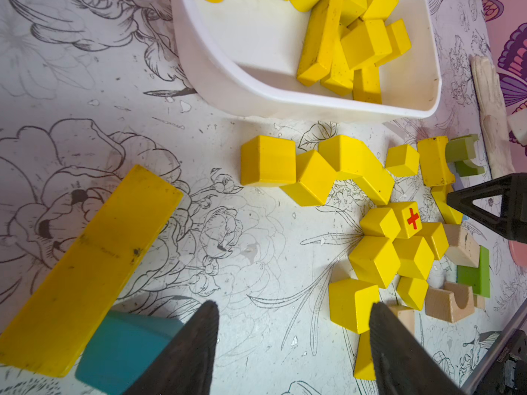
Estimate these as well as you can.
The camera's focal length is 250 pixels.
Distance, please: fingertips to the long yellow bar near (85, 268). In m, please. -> 0.102m
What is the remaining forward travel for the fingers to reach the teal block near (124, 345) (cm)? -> 1.2cm
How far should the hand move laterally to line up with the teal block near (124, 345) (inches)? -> left 3.3in
